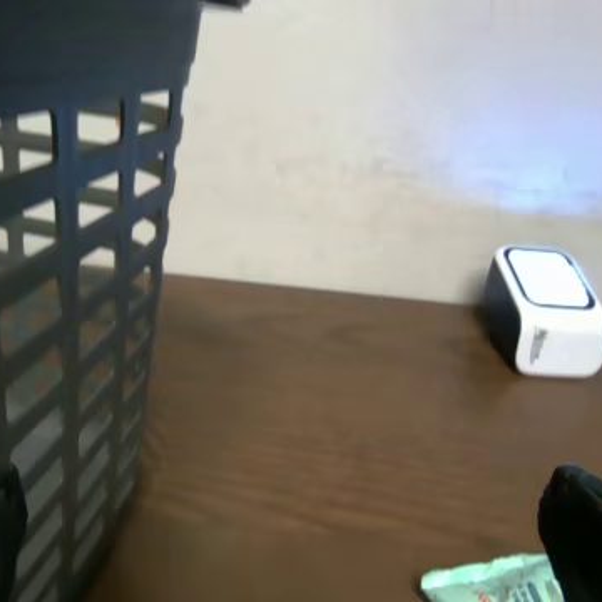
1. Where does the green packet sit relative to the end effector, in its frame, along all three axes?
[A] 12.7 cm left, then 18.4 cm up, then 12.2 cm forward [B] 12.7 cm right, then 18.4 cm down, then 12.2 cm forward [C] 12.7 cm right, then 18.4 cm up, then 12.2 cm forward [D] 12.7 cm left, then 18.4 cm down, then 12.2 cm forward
[B] 12.7 cm right, then 18.4 cm down, then 12.2 cm forward
